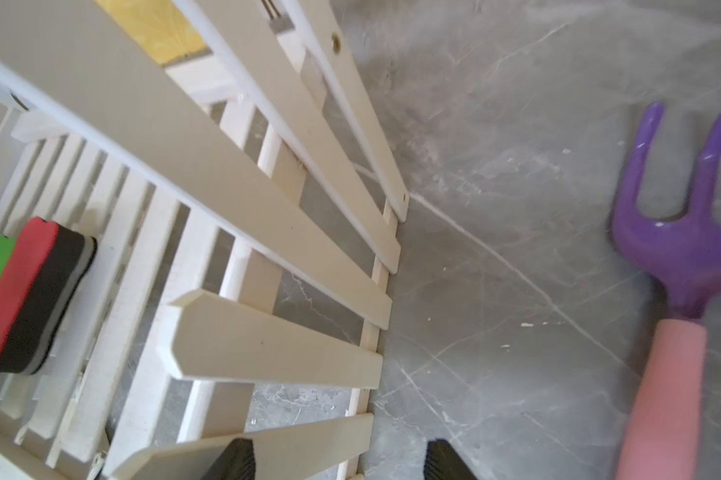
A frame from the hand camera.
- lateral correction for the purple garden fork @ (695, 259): Right.
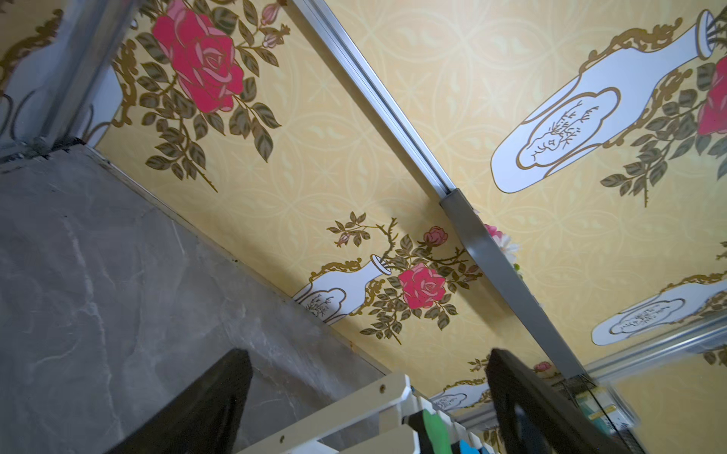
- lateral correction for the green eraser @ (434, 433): Right.
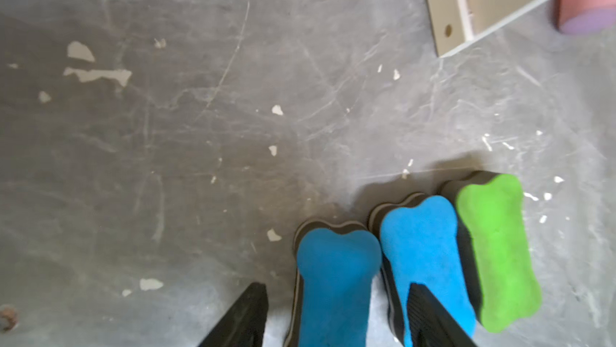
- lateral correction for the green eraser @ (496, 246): Right.
